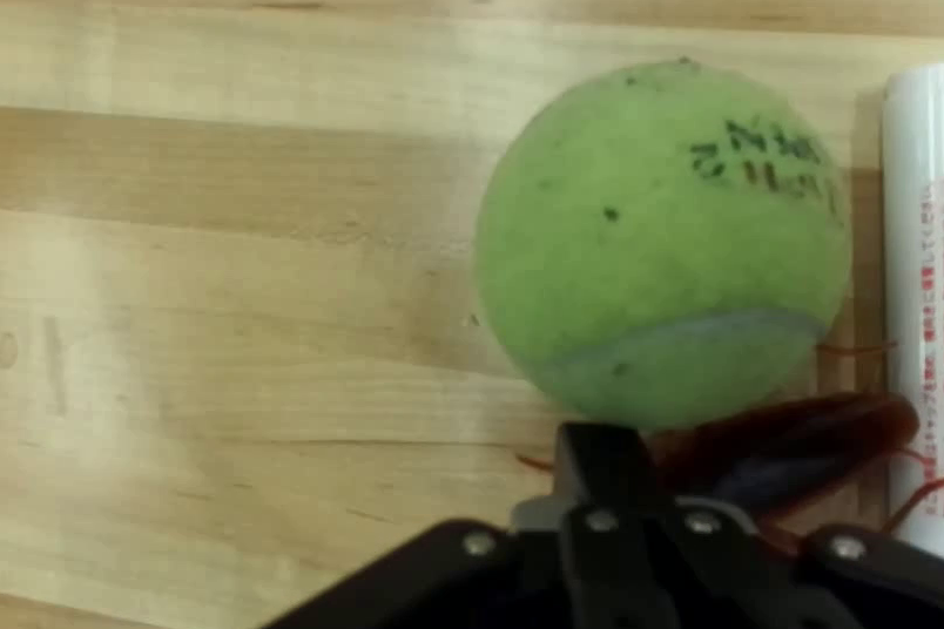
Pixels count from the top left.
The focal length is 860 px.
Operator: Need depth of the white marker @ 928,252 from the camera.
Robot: 6.3 inches.
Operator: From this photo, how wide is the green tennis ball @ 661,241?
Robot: 2.4 inches.
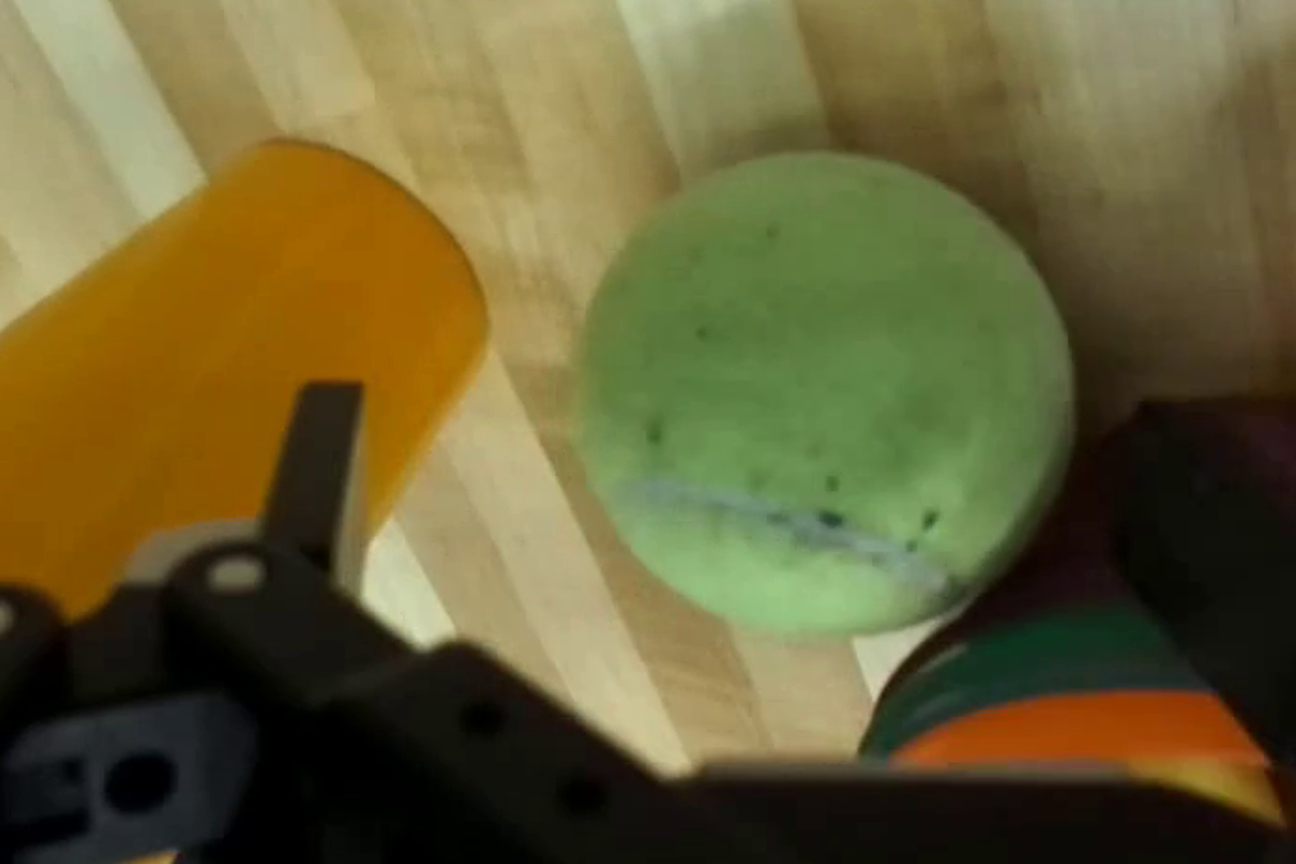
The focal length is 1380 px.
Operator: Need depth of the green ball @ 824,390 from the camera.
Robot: 6.1 inches.
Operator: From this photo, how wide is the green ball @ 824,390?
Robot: 2.4 inches.
